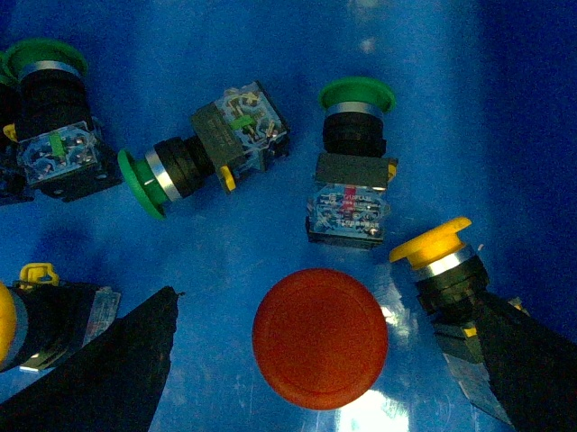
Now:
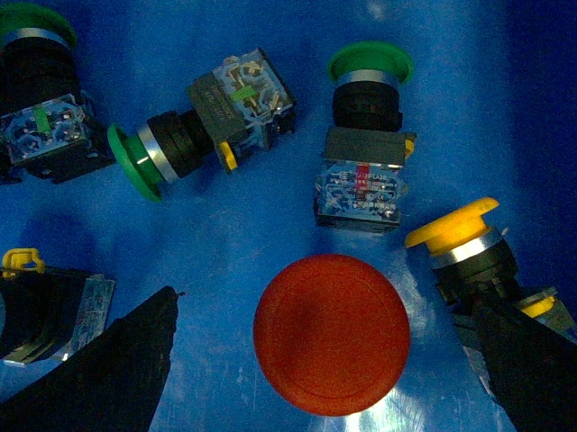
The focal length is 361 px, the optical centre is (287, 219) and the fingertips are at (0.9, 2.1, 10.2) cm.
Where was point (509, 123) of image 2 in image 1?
[484, 148]
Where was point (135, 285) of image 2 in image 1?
[140, 297]
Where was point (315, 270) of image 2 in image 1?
[307, 282]
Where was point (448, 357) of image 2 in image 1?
[430, 363]
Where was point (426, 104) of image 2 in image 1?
[408, 131]
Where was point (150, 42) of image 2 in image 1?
[154, 74]
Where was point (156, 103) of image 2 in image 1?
[160, 129]
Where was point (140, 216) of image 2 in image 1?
[145, 232]
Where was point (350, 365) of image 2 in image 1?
[337, 364]
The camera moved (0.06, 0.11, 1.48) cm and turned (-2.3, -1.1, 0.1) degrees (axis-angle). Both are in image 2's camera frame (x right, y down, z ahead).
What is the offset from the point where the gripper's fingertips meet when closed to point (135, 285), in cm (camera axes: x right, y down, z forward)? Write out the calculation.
Same point in image 1: (140, 297)
Lens distortion: small
Corrected for the turn = (140, 297) rotated by (2.3, 1.1, -0.1) degrees = (149, 282)
Parallax in x = 149 - 135 = 14 px
Pixels from centre = 149 - 287 = -138 px
Depth = (focal length * move right - pixels from centre * move ahead) / parallax = (361 * 0.06 - (-138) * 1.48) / 14 = (21.66 - (-204.24)) / 14 = 225.9 / 14 = 16.1 cm
Right of the camera = (x - centre x) * depth / focal length = (135 - 287) * 16.1 / 361 = -6.8 cm
Down from the camera = (y - centre y) * depth / focal length = (285 - 219) * 16.1 / 361 = 2.9 cm
From the fingertips = (right, down, depth) - fingertips = (-6.8, 2.9, 16.1) - (0.9, 2.1, 10.2) = (-7.7, 0.8, 5.9) cm
Is that point where the fingertips would close? no
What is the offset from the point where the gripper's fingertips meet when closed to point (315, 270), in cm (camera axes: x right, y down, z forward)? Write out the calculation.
Same point in image 1: (307, 282)
Lens distortion: small
Corrected for the turn = (307, 282) rotated by (2.3, 1.1, -0.1) degrees = (314, 267)
Parallax in y = 267 - 270 = -3 px, too small to triangulate
Depth ~ 9.1 cm
Right of the camera = (x - centre x) * depth / focal length = (315 - 287) * 9.1 / 361 = 0.7 cm
Down from the camera = (y - centre y) * depth / focal length = (270 - 219) * 9.1 / 361 = 1.3 cm
From the fingertips = (right, down, depth) - fingertips = (0.7, 1.3, 9.1) - (0.9, 2.1, 10.2) = (-0.2, -0.8, -1.1) cm
Is that point where the fingertips would close? maybe
